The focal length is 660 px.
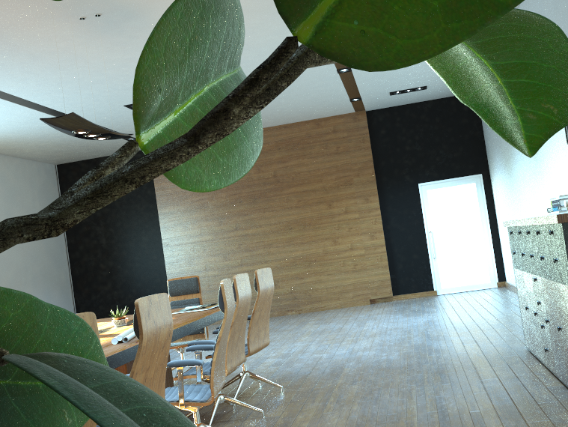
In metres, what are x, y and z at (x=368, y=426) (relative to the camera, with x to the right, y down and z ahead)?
(0.57, 1.43, 4.42)

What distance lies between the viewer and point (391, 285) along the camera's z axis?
12694 mm

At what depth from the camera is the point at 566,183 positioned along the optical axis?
6735 mm

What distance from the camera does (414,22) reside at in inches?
12.5

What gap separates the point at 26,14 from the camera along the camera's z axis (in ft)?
20.2

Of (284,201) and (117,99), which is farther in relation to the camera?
(284,201)

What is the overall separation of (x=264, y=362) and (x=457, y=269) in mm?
5973

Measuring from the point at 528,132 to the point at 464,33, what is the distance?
30cm

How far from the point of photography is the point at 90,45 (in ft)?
23.6

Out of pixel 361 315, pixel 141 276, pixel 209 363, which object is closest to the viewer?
pixel 209 363

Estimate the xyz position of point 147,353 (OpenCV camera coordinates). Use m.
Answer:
(-0.68, 0.70, 3.32)

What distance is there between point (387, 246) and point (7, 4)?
8494 mm

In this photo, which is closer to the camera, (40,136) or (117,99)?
(117,99)

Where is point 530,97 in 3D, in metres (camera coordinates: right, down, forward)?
(0.21, -0.10, 0.55)

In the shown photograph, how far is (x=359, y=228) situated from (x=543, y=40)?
485 inches

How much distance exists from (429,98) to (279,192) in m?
3.38

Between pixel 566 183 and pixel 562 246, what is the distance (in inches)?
116

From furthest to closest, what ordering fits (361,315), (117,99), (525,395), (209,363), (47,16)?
1. (361,315)
2. (117,99)
3. (47,16)
4. (209,363)
5. (525,395)

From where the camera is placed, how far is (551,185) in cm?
746

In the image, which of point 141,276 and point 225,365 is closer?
point 225,365

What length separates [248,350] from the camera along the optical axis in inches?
227

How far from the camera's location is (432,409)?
461cm

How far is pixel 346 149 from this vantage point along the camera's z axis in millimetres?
12828
